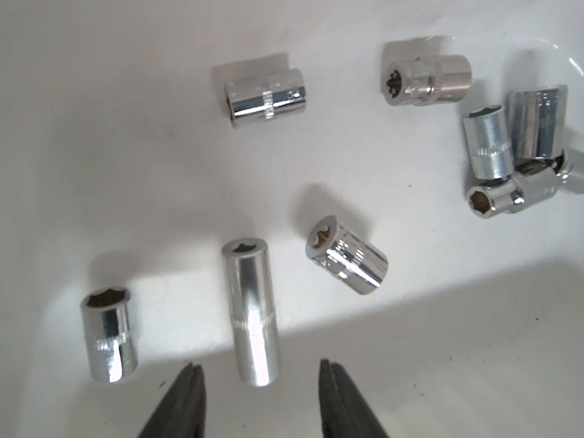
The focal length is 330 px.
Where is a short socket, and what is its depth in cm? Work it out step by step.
Location: (337, 248)
Edge pixels: (312, 230), (381, 282)
Apparent size = sqrt((381 - 312)^2 + (282 - 230)^2) = 86 px
True size ≈ 3.0 cm
Depth = focal length * true size / apparent size = 330 * 3.0 / 86 = 11.5 cm
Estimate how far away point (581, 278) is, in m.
0.146
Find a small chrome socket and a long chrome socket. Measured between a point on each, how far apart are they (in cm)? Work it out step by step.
Small chrome socket: at (261, 98), depth ≈ 10.4 cm
Long chrome socket: at (245, 252), depth ≈ 11.3 cm
Offset in the image plane ≈ 4.7 cm
Depth offset = 11.3 - 10.4 = 0.9 cm
Distance = sqrt(offset in the image plane^2 + depth offset^2) = sqrt(4.7^2 + 0.9^2) = 4.8 cm
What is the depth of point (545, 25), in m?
0.121
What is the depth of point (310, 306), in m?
0.132
